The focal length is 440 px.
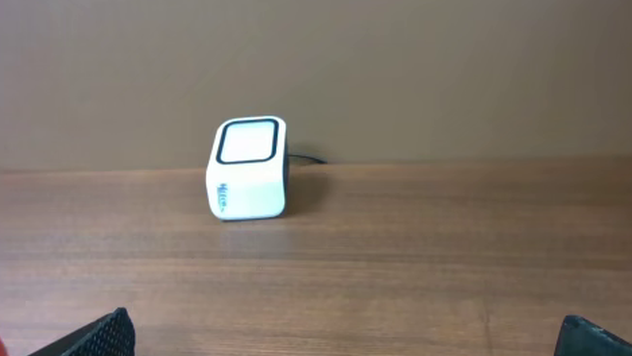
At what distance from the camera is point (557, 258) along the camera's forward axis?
39.6 centimetres

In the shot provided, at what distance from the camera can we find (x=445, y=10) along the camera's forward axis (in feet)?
1.740

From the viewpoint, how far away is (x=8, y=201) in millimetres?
641

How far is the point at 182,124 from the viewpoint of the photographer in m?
0.661

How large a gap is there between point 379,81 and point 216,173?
0.807ft

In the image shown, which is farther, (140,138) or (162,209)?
(140,138)

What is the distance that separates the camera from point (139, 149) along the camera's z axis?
27.27 inches

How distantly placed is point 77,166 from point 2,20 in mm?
228

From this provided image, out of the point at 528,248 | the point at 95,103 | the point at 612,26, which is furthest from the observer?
the point at 95,103

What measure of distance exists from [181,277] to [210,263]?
0.102 ft

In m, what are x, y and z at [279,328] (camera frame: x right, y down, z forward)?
(-0.029, 0.122, 0.357)

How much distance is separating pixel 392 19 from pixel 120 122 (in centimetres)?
42.8

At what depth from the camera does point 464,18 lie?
0.530 m

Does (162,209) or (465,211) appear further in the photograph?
(162,209)

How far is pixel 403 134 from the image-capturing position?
61.1 centimetres

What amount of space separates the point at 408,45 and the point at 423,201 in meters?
0.203

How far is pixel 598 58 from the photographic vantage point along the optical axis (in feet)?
1.718

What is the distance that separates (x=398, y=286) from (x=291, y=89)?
13.01 inches

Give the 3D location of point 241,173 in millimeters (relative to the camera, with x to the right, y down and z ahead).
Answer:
(-83, -5, 505)

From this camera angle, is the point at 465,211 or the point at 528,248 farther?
the point at 465,211

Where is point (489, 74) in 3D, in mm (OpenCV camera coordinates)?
(227, -135, 555)

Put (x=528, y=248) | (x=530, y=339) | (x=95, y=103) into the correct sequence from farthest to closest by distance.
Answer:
(x=95, y=103), (x=528, y=248), (x=530, y=339)

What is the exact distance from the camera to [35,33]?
634 millimetres
